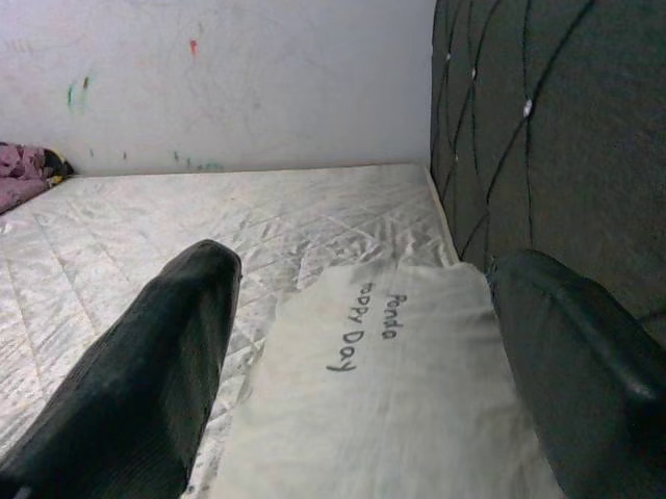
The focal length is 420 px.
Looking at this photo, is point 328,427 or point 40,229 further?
point 40,229

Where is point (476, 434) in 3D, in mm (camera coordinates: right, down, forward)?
(115, 152, 338)

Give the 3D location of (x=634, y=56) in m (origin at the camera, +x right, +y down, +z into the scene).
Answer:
(0.195, -0.122, 0.274)

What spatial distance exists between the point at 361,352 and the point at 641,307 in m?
0.240

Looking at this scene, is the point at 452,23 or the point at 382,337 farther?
the point at 452,23

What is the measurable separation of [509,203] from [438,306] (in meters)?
0.156

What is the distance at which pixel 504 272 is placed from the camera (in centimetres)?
9.7

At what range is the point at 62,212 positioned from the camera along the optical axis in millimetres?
1217

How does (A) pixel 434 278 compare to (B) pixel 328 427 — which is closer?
(B) pixel 328 427

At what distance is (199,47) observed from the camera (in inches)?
48.98

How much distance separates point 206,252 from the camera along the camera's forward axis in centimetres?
9.0

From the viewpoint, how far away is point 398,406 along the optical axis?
358 millimetres

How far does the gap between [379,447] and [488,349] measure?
167mm

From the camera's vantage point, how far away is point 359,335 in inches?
17.58

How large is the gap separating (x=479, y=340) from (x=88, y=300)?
2.394ft

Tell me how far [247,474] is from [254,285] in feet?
1.618

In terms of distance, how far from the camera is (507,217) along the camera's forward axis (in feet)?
1.718

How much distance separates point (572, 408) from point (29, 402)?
2.440ft

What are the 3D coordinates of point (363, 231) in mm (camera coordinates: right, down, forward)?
(71, -31, 976)

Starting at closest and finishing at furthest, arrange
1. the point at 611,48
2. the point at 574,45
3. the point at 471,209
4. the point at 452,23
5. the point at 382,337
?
the point at 611,48
the point at 574,45
the point at 382,337
the point at 471,209
the point at 452,23

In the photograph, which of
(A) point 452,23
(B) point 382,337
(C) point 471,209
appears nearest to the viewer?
(B) point 382,337

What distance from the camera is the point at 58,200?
4.266 feet

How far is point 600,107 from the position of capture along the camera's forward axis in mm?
308
